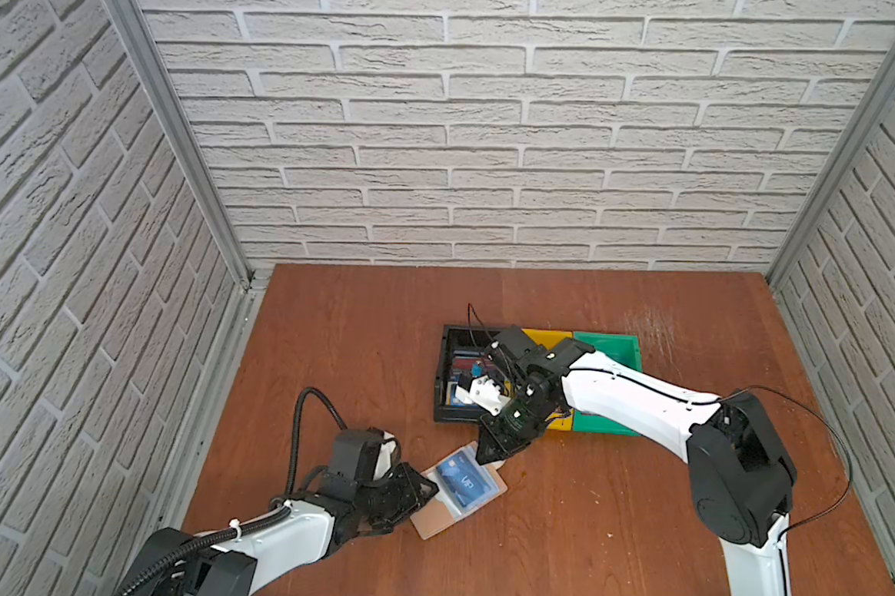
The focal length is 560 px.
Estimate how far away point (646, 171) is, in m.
1.090
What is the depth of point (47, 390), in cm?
70.0
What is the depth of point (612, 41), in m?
0.894
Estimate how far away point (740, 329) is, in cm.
116.9
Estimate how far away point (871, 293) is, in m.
0.979
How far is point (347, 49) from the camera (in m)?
0.904
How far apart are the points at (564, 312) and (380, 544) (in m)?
0.593
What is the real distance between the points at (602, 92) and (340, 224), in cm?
58.6
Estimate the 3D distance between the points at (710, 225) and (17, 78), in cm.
116.9
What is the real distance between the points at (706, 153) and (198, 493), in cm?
109.4
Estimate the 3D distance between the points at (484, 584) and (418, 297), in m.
0.609
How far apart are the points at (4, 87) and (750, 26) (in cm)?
101.9
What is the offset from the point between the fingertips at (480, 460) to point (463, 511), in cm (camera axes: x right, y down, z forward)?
-2.8, 8.4, 1.1
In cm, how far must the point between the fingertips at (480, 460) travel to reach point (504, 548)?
13.9
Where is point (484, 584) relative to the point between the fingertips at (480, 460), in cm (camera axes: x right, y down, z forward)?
0.6, 17.4, -5.1
